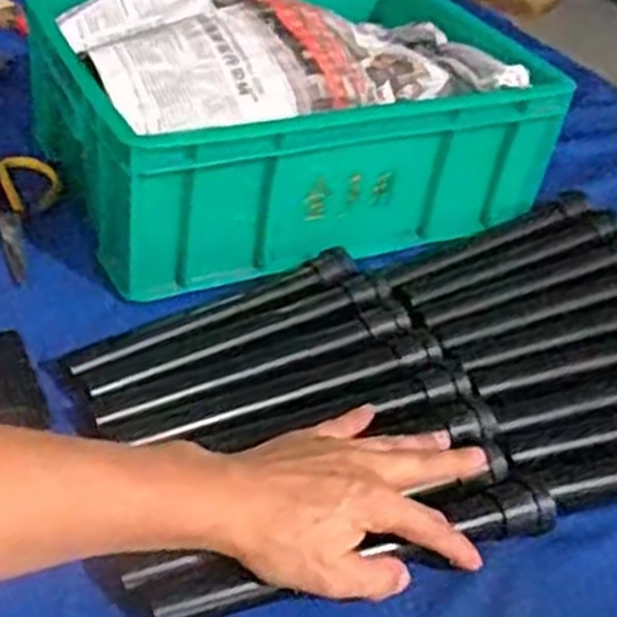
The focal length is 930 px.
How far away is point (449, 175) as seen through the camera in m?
0.777

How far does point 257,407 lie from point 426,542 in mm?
152

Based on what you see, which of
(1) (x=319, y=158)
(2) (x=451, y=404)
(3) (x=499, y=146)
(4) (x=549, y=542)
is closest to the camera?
(4) (x=549, y=542)

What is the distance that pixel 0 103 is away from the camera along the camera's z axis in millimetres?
913

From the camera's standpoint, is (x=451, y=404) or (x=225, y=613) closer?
(x=225, y=613)

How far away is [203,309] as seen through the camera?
0.685 metres

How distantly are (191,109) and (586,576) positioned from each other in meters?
0.409

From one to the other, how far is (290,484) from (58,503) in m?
0.132

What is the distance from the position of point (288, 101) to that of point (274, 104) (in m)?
0.013

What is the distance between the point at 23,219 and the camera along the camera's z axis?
76.5 cm

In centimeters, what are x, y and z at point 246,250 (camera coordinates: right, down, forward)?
(-4.9, -4.6, 72.1)

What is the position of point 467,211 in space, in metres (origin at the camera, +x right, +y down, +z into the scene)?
(0.137, -0.085, 0.813)

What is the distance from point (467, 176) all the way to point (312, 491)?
1.252 ft

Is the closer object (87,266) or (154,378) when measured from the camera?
(154,378)

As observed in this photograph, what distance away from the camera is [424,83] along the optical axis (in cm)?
78.5

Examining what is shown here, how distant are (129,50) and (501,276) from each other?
345 millimetres

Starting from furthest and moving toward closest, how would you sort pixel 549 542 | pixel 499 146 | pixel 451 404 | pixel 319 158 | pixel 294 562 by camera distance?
pixel 499 146, pixel 319 158, pixel 451 404, pixel 549 542, pixel 294 562

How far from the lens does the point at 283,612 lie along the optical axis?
0.512 metres

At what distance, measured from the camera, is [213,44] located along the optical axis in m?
0.719

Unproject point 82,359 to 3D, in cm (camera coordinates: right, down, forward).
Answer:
(-15.5, 3.5, 62.7)

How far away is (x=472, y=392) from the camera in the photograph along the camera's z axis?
647mm

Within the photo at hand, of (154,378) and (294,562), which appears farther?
(154,378)

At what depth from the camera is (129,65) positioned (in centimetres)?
67.9
